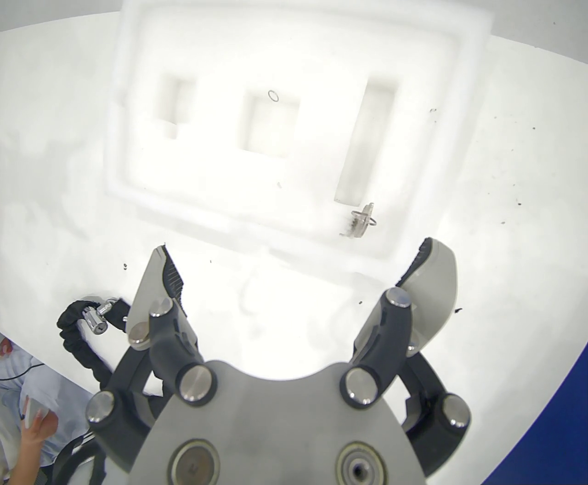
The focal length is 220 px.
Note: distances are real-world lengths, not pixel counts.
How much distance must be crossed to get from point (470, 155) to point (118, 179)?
33.3 cm

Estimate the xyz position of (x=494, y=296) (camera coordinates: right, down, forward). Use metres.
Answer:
(0.202, 0.061, 0.195)

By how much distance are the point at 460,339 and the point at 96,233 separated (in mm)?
460

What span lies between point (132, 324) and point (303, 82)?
0.19 meters

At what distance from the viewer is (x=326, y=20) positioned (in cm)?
15.3

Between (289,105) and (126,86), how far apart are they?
164 mm

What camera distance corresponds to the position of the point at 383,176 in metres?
0.17

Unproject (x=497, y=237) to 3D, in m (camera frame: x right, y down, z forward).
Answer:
(0.193, 0.005, 0.186)

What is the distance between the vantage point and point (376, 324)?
0.07 meters

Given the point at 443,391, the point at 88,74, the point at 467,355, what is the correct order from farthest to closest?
the point at 88,74, the point at 467,355, the point at 443,391

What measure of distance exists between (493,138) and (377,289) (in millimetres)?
169

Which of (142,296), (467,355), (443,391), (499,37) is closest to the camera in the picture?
(443,391)

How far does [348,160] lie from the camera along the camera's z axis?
174 mm

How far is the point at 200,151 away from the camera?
0.653ft

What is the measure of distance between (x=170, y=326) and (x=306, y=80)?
188 mm

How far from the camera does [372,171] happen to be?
6.73 inches

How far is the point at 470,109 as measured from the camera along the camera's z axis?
172 millimetres

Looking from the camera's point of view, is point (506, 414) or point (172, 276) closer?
point (172, 276)

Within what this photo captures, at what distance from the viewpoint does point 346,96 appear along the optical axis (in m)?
0.17

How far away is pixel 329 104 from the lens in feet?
0.56

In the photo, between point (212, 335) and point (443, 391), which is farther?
point (212, 335)

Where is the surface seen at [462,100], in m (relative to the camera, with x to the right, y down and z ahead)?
(0.127, -0.095, 0.146)

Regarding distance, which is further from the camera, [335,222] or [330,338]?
[330,338]
